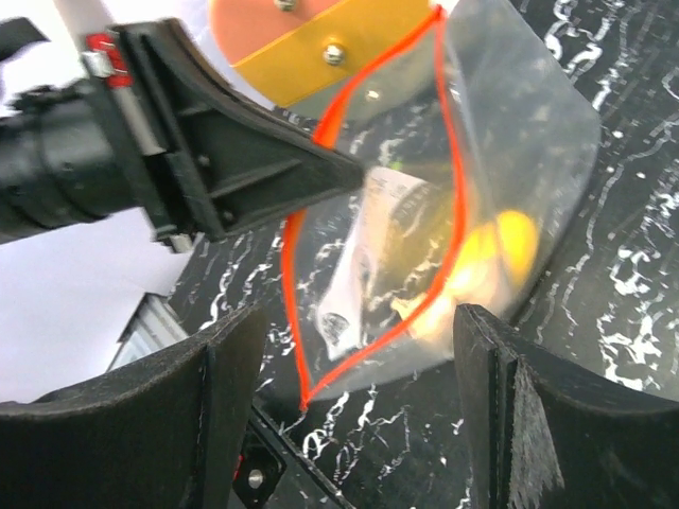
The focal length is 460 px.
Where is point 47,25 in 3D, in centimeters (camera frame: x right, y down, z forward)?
(-11.0, -8.7, 18.5)

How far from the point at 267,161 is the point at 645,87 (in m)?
0.379

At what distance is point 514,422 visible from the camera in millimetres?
84

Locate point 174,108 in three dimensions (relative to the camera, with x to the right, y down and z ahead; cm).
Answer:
(-7.1, -6.3, 20.7)

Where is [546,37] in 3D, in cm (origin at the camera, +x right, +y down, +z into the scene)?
(22.6, -23.7, 48.1)

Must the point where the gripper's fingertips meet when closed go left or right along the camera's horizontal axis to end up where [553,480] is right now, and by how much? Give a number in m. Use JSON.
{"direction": "right", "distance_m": 0.026}

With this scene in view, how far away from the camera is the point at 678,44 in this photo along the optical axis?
1.297 feet

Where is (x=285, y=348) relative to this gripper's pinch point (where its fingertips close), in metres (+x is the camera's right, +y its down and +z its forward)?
(-0.071, 0.097, 0.424)

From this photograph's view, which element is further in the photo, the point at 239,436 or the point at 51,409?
the point at 239,436

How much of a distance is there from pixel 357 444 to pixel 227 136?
14.35 inches

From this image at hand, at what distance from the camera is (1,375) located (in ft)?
2.277

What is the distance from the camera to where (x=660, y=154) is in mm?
378

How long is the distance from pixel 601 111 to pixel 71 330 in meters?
0.770

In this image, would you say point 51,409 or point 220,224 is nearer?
point 51,409

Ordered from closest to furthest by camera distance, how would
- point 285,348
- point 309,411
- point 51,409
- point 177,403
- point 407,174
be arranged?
point 51,409
point 177,403
point 407,174
point 309,411
point 285,348

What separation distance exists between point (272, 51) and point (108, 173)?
0.313 metres

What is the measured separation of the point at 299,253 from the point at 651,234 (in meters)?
0.303

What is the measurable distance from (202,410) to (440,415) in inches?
14.78

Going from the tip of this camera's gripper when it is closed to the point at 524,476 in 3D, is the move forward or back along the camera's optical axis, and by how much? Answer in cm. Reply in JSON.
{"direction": "back", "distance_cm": 7.2}

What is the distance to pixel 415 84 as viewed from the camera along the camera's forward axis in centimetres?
21.6

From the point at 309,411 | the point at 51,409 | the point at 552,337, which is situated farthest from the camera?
the point at 309,411

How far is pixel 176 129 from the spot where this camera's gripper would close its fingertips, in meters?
0.121

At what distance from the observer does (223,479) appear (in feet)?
0.363

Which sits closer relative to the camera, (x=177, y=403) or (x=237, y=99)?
(x=177, y=403)

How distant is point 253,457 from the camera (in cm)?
54.6

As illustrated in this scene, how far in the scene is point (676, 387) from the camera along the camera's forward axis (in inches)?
12.74

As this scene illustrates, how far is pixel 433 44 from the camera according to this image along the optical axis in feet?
0.648
